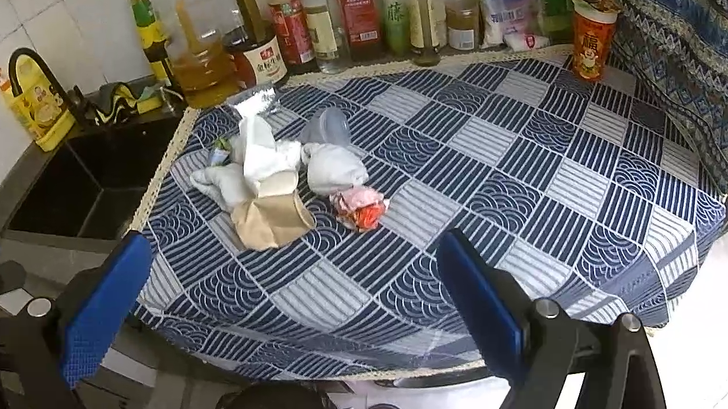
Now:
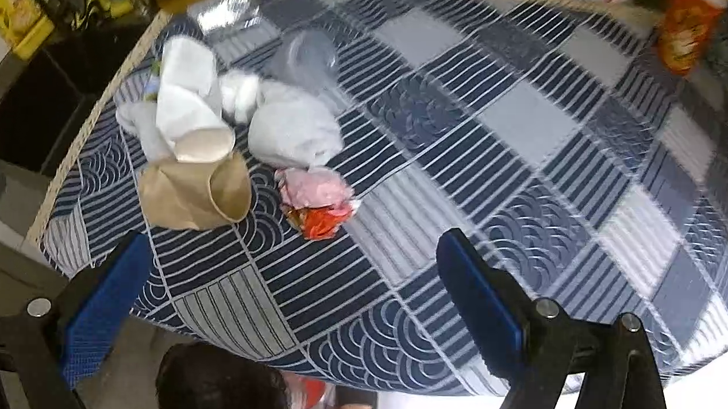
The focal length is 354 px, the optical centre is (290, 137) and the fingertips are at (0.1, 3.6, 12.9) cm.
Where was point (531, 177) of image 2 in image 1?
[491, 170]
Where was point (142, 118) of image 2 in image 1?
[221, 176]
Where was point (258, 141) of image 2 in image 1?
[316, 176]
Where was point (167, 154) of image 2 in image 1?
[246, 197]
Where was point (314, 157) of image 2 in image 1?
[355, 180]
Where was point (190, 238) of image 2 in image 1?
[272, 253]
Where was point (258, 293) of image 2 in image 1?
[334, 275]
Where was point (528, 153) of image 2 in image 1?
[486, 157]
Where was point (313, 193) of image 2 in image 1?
[361, 197]
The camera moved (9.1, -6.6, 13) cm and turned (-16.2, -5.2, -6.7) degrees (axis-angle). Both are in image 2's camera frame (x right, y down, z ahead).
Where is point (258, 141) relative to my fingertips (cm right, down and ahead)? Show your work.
Same point in image 1: (316, 176)
Lens distortion: small
Without the rotation = (316, 176) rotated by (16.2, 5.2, 6.7) degrees = (350, 80)
Shift in x = 350 - 258 = 92 px
Pixels from centre = 350 - 290 = 60 px
Depth = (focal length * move right - pixels from centre * move ahead) / shift = (354 * 9.1 - 60 * 13) / 92 = (3221.4 - 780) / 92 = 2441.4 / 92 = 26.5 cm
Right of the camera = (x - centre x) * depth / focal length = (258 - 290) * 26.5 / 354 = -2.4 cm
Down from the camera = (y - centre y) * depth / focal length = (141 - 137) * 26.5 / 354 = 0.3 cm
Offset = (right, down, depth) - fingertips = (-2.4, 0.3, 26.5) - (0.1, 3.6, 12.9) = (-2.5, -3.3, 13.6) cm
If I closed now, would that point be between the fingertips? no
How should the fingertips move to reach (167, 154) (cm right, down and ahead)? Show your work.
Same point in image 1: (246, 197)
Lens distortion: small
Without the rotation = (246, 197) rotated by (16.2, 5.2, 6.7) degrees = (278, 93)
Shift in x = 278 - 167 = 111 px
Pixels from centre = 278 - 290 = -12 px
Depth = (focal length * move right - pixels from centre * move ahead) / shift = (354 * 9.1 - (-12) * 13) / 111 = (3221.4 - (-156)) / 111 = 3377.4 / 111 = 30.4 cm
Right of the camera ≈ -11.1 cm
Down from the camera ≈ 1.5 cm
Offset = (right, down, depth) - fingertips = (-11.1, 1.5, 30.4) - (0.1, 3.6, 12.9) = (-11.2, -2.1, 17.5) cm
If I closed now, would that point be between the fingertips? no
